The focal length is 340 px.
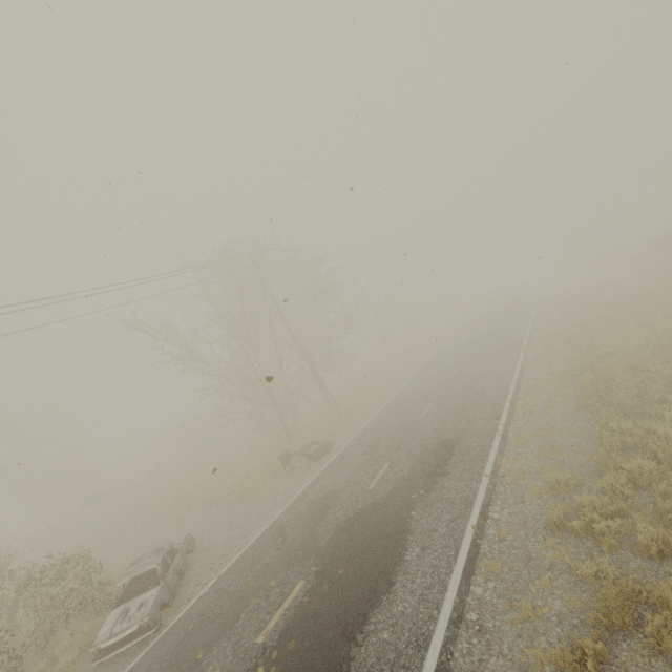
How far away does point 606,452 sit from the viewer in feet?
25.1

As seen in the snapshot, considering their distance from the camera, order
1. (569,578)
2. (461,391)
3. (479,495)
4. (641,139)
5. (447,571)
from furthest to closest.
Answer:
(641,139) → (461,391) → (479,495) → (447,571) → (569,578)

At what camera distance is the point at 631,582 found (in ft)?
16.6

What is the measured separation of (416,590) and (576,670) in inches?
109

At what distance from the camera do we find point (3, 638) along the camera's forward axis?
28.6 feet

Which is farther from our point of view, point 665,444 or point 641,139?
point 641,139

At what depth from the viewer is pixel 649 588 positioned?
15.7ft

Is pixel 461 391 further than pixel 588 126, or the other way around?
pixel 588 126

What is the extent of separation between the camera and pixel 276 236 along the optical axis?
29703 millimetres

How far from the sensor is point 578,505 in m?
7.04

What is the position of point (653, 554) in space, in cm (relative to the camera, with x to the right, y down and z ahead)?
(510, 351, 539)

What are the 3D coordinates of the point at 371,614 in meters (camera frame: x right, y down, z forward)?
(0.68, 5.38, 6.48)

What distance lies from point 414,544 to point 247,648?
4.07 meters

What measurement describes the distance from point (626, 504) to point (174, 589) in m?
12.2

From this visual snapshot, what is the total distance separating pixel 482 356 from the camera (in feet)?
66.2

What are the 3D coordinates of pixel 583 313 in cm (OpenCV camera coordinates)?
(1533, -140, 2083)

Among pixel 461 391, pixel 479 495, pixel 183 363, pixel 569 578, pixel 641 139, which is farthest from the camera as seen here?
pixel 641 139

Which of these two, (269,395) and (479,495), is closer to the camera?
(479,495)

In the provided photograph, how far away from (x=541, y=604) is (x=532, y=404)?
26.1 ft
